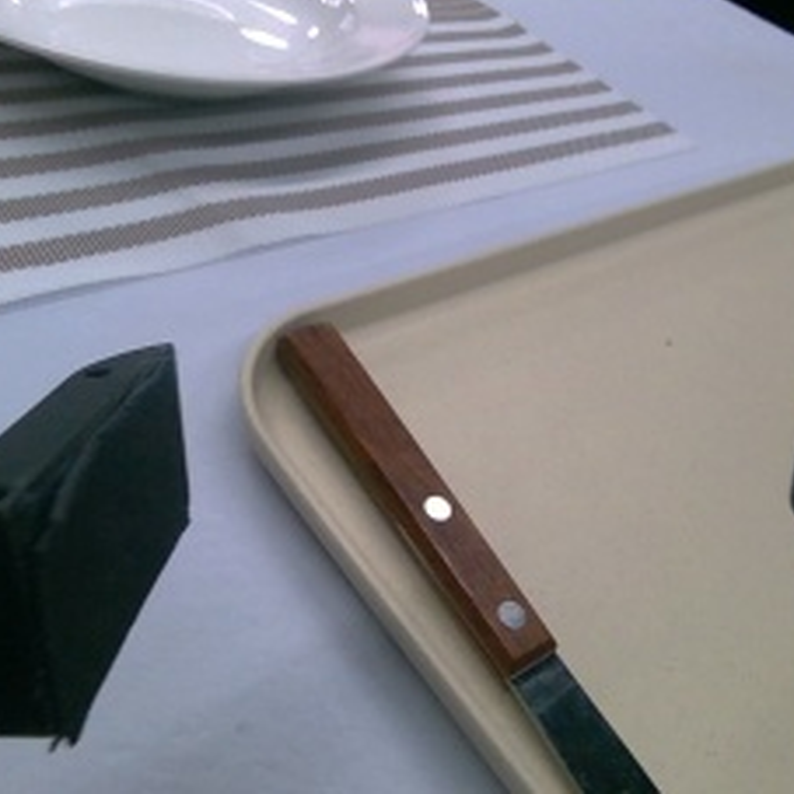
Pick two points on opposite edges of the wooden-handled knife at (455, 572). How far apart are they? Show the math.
Real span ~ 1.3 cm
Opposite edges: (437, 585), (489, 549)
Span in the image = sqrt((489 - 437)**2 + (585 - 549)**2) = 63 px
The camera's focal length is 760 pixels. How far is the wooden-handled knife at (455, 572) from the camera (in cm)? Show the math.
Distance from the camera = focal length * real span / span in the image = 760 * 1.3 / 63 = 15.7 cm
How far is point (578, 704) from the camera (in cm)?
14.5
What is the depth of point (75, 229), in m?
0.23
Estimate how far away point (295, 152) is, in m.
0.29
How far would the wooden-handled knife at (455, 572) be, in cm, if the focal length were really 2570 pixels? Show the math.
Distance from the camera = focal length * real span / span in the image = 2570 * 1.3 / 63 = 53.0 cm
